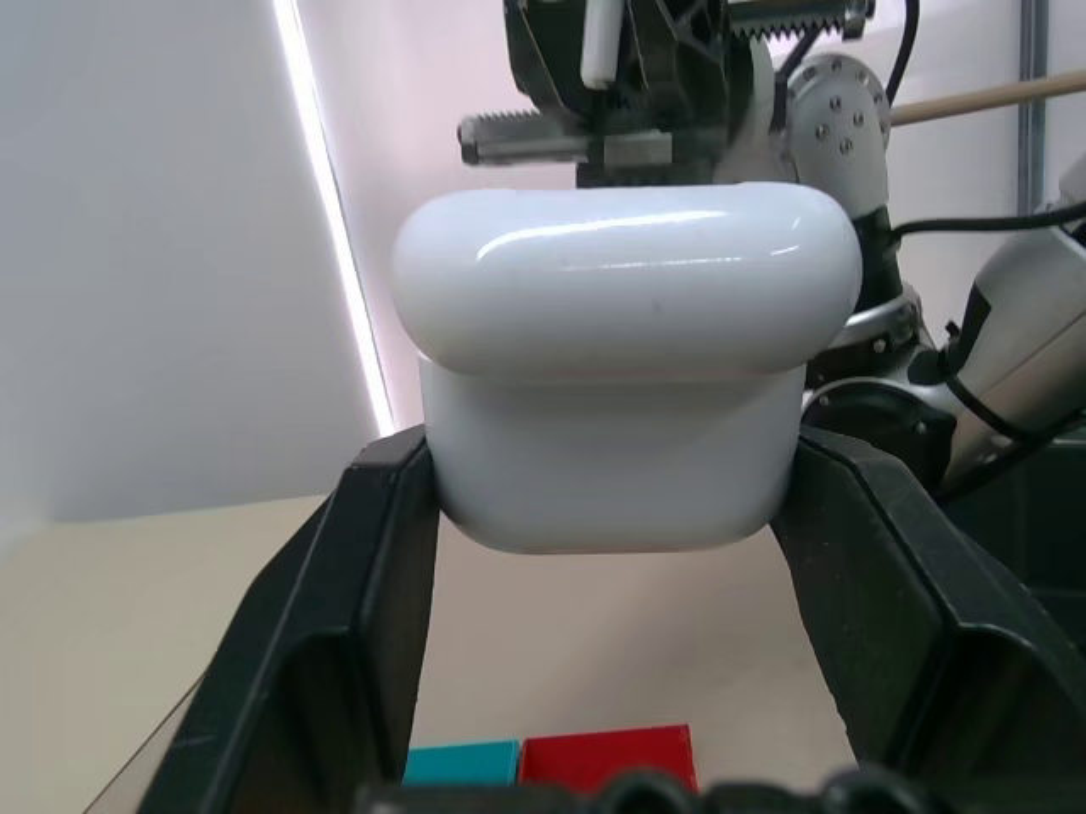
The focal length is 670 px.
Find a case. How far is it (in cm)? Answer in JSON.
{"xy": [621, 360], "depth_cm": 7.3}
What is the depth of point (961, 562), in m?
0.063
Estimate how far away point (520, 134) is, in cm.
14.6
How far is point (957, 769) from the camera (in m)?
0.062
